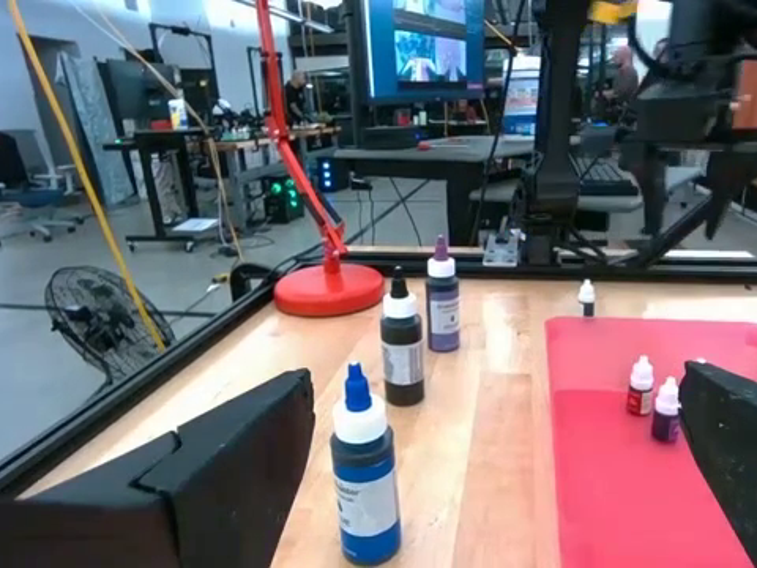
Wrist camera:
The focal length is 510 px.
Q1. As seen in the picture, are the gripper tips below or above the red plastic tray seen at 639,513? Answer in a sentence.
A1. The gripper tips appear above the red plastic tray seen at 639,513 in the picture.

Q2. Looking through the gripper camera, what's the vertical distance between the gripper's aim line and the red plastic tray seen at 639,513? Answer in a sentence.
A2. Seen from the wrist camera, the red plastic tray seen at 639,513 sits off the gripper axis vertically, at 19.1 centimetres down.

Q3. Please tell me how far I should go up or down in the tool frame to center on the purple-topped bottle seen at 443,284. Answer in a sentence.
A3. In the gripper's frame, the vertical correction needed to align with the purple-topped bottle seen at 443,284 is 11.7 centimetres down.

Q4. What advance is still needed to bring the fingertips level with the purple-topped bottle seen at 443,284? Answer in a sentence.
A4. To be level with the purple-topped bottle seen at 443,284, the gripper must still advance 39.0 centimetres.

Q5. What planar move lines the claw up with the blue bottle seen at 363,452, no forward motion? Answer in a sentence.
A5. To line the gripper up with the blue bottle seen at 363,452, it should move 5.4 centimetres left and 11.6 centimetres down.

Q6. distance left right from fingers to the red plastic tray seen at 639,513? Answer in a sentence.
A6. I need to move sideways to line up with the red plastic tray seen at 639,513, and the move is 11.3 centimetres right.

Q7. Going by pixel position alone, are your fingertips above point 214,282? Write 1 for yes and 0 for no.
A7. 0.

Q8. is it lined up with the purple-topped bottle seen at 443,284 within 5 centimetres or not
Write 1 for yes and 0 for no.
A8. 0

